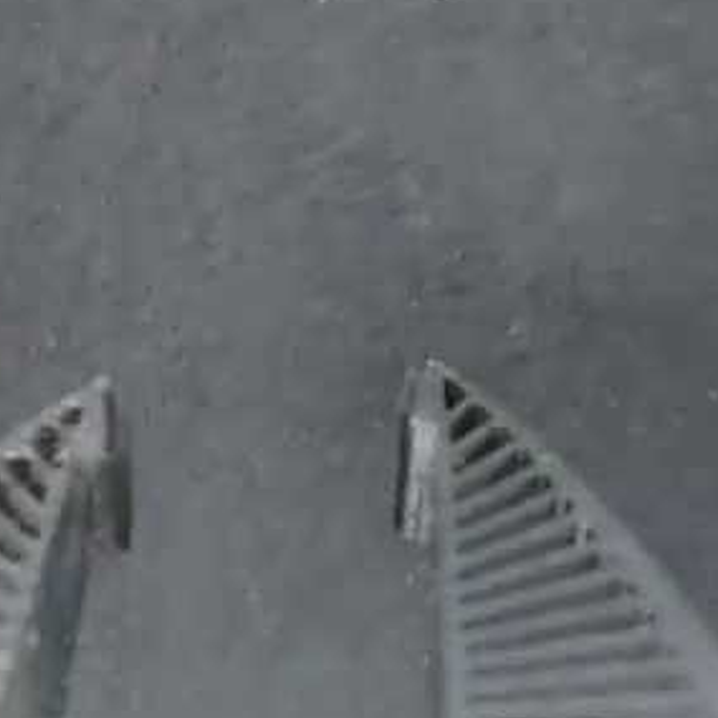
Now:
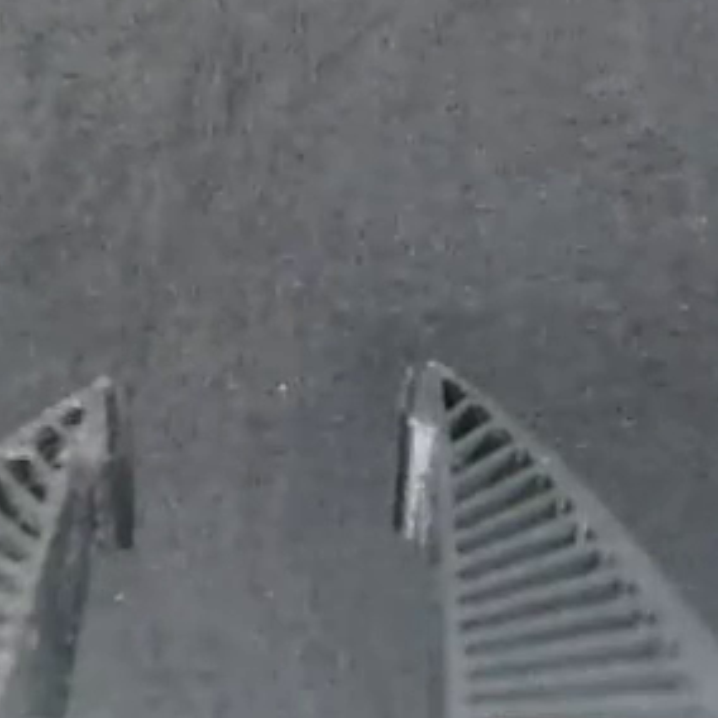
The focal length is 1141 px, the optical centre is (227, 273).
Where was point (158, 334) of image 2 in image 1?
out of view
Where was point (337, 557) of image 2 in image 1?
[123, 599]
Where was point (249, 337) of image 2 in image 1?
[13, 402]
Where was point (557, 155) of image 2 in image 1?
[281, 182]
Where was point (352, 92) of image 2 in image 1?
[83, 152]
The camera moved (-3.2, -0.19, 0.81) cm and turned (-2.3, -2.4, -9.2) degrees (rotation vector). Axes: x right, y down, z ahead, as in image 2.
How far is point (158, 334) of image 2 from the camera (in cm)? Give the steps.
Same point in image 1: out of view, so can't triangulate
Depth by eye ≈ 17.6 cm
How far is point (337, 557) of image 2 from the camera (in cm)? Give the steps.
Same point in image 1: (123, 599)
Lens distortion: small
Corrected for the turn = (123, 599) rotated by (2.3, 2.4, 9.2) degrees = (125, 532)
Disparity in x = 125 − 337 = -212 px
Pixels from centre = 125 − 227 = -102 px
Depth = (focal length × move right − pixels from centre × move ahead) / disparity = (1141 × (-3.2) − (-102) × 0.81) / (-212) = (-3651.2 − (-82.62)) / (-212) = -3568.58 / (-212) = 16.8 cm
